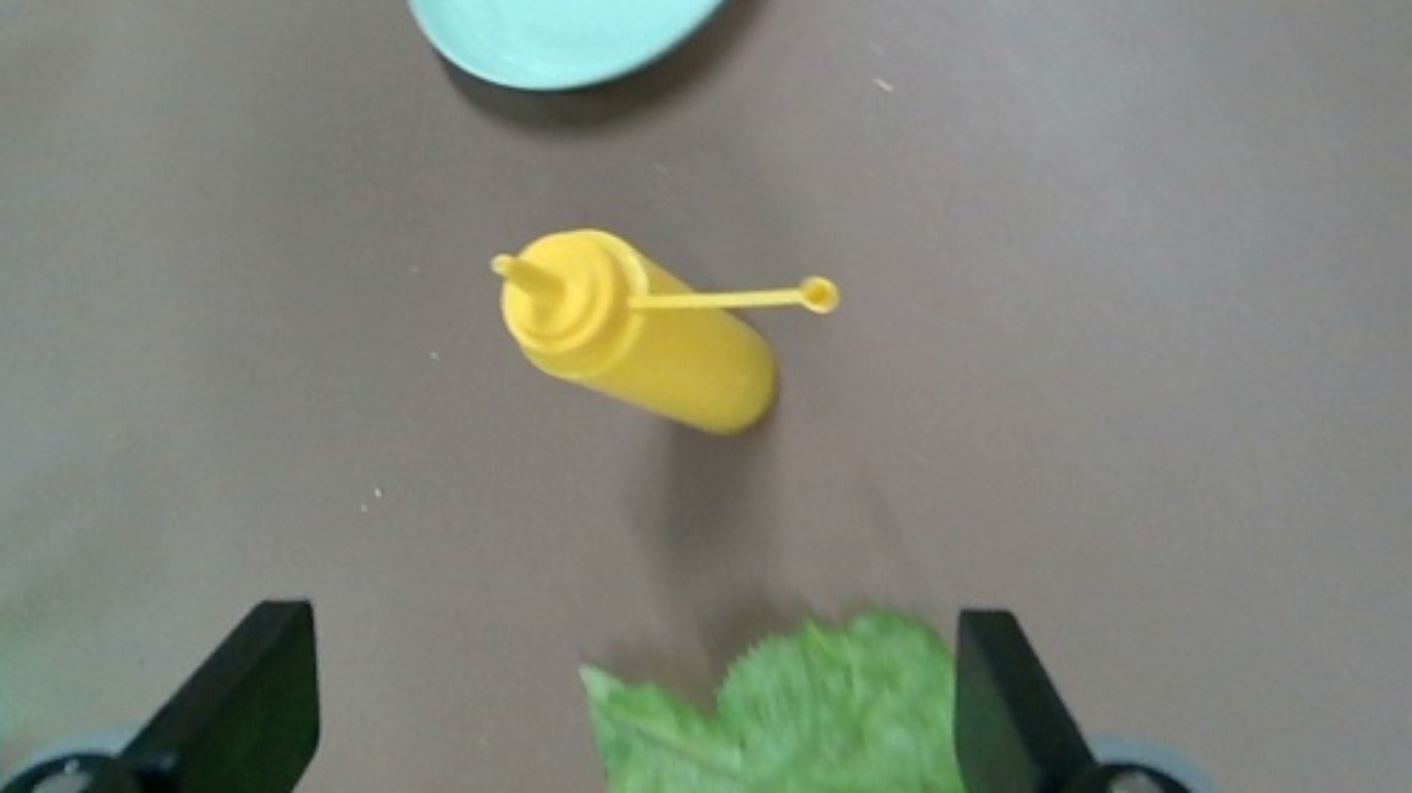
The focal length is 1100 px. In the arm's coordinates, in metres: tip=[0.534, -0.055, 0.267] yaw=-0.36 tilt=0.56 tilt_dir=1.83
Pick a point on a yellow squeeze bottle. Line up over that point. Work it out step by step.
Yellow squeeze bottle: at (642, 340)
Where the gripper would land: (935, 614)
Error right in the image: about -0.063 m
Error up in the image: about 0.083 m
Image right, in the arm's axes = (cos(yaw), sin(yaw)) = (cos(-0.36), sin(-0.36)) = (0.936, -0.352)
Image up, in the arm's axes = (-sin(yaw), cos(yaw)) = (0.352, 0.936)
Move = error right * image right + error up * image up = -0.063 * (0.936, -0.352) + 0.083 * (0.352, 0.936) = (-0.030, 0.100) m
Target = tip + move = (0.534, -0.055) + (-0.030, 0.100) = (0.504, 0.045) m
Length of the move = sqrt((-0.030)^2 + 0.100^2) = 0.104 m
Lined up before the move (within 0.02 m)? 0.104 >= 0.02, so no
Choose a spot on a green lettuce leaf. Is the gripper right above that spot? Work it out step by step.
Green lettuce leaf: at (797, 769)
Where the gripper would land: (935, 614)
Error right in the image: about -0.052 m
Error up in the image: about -0.053 m
Image right, in the arm's axes = (cos(yaw), sin(yaw)) = (cos(-0.36), sin(-0.36)) = (0.936, -0.352)
Image up, in the arm's axes = (-sin(yaw), cos(yaw)) = (0.352, 0.936)
Move = error right * image right + error up * image up = -0.052 * (0.936, -0.352) + (-0.053) * (0.352, 0.936) = (-0.067, -0.031) m
Target = tip + move = (0.534, -0.055) + (-0.067, -0.031) = (0.467, -0.086) m
Length of the move = sqrt((-0.067)^2 + (-0.031)^2) = 0.074 m
Lined up (within 0.02 m)? 0.074 >= 0.02, so no
